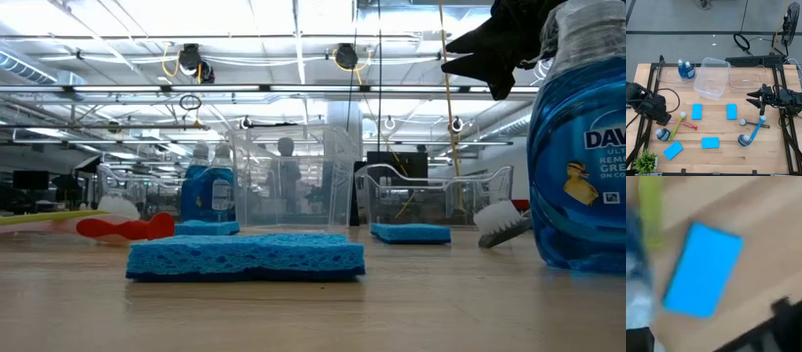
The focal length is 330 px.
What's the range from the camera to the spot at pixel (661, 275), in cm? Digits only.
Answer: 38
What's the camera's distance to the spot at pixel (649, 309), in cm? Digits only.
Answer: 20
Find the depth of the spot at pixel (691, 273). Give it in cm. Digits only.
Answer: 37
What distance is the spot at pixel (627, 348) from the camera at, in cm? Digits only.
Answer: 8
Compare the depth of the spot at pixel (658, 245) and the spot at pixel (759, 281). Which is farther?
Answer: spot at pixel (759, 281)
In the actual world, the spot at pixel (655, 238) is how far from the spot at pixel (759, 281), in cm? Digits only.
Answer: 15
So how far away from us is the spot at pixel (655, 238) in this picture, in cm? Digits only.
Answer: 35
